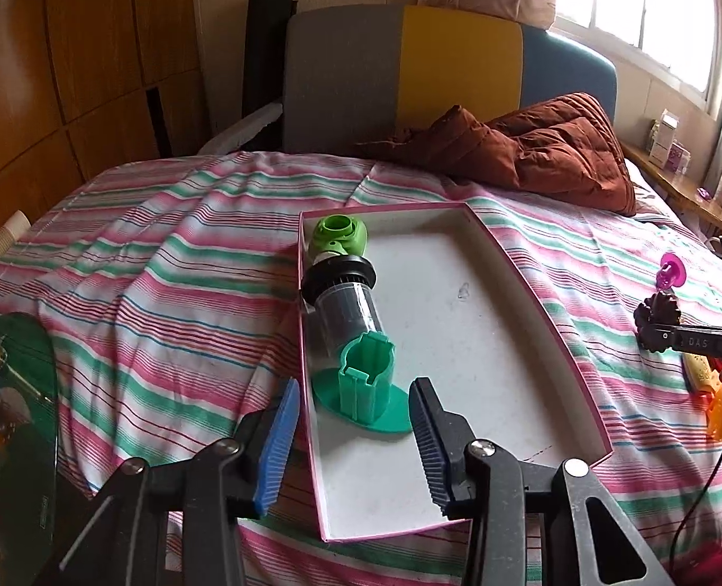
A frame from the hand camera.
Q: At what distance from the camera does the spot at x=363, y=148 appear?
A: Looks like 52.1 centimetres.
Q: What is the depth value of the spot at x=401, y=557?
A: 14.0 centimetres.
Q: I'd like the distance from the camera to the spot at x=209, y=520.
A: 4.8 centimetres from the camera.
Q: Does the spot at x=202, y=468 lie beyond 10 centimetres of the camera?
A: No.
Q: Please report the distance between the lens and the spot at x=280, y=28.
A: The depth is 81.2 centimetres.
Q: distance the spot at x=202, y=468 and the spot at x=204, y=414
A: I get 16.0 centimetres.
Q: How distant is the spot at x=363, y=148 from the spot at x=401, y=557?
A: About 55.3 centimetres, straight-line.
Q: What's the depth of the spot at x=204, y=414 in this frame?
A: Estimated at 19.9 centimetres.
